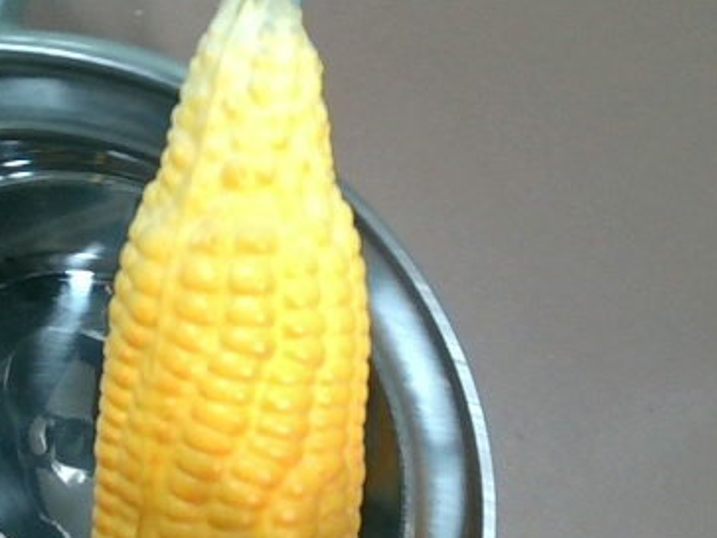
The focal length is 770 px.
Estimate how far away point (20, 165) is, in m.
0.181
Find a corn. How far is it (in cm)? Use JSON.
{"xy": [234, 404], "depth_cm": 10.9}
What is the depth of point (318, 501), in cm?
11.4
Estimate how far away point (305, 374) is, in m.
0.109
